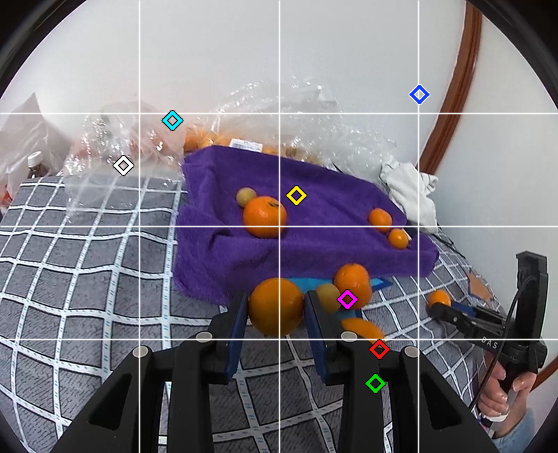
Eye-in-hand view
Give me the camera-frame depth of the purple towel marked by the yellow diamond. 30.9 cm
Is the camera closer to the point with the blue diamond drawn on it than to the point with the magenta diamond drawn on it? No
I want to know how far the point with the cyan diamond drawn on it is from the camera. 29.6 cm
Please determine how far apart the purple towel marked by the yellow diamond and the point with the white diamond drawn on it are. 24.6 cm
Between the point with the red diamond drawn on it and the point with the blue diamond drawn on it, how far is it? 74.3 cm
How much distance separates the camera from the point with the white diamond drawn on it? 20.5 cm
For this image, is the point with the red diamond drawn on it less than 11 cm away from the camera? Yes
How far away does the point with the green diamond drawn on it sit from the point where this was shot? 5.2 cm
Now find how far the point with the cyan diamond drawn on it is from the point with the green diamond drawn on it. 41.2 cm
